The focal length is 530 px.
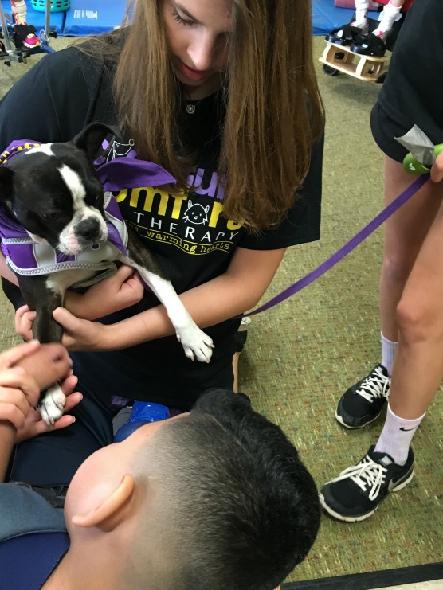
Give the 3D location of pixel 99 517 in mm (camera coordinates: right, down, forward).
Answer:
(-132, 243, 562)

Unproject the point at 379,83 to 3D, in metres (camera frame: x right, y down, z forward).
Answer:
(1.00, -1.33, 3.36)

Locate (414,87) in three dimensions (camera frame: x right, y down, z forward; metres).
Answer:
(0.43, -0.46, 1.19)

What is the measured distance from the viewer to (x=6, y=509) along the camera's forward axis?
70cm

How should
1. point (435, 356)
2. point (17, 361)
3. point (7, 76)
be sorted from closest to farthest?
point (17, 361) < point (435, 356) < point (7, 76)

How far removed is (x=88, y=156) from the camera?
3.24 feet

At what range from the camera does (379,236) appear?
2329 millimetres

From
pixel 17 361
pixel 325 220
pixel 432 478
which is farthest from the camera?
pixel 325 220

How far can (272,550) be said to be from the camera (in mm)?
577

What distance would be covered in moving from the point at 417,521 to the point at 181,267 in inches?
38.4

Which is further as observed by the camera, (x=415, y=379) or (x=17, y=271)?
(x=415, y=379)

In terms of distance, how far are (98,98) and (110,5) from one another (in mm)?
3464

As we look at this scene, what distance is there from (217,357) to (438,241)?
560 mm

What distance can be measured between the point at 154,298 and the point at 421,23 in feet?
2.70

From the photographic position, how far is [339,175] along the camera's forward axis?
8.68ft

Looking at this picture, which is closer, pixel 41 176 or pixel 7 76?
pixel 41 176

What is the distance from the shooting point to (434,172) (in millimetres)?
1076

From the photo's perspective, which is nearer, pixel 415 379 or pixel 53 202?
pixel 53 202

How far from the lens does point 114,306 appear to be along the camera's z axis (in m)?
1.10

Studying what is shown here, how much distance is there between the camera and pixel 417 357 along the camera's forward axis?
1.25 meters

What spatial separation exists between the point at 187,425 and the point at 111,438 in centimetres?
62

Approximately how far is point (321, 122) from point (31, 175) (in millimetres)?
562

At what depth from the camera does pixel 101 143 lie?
1.02 metres
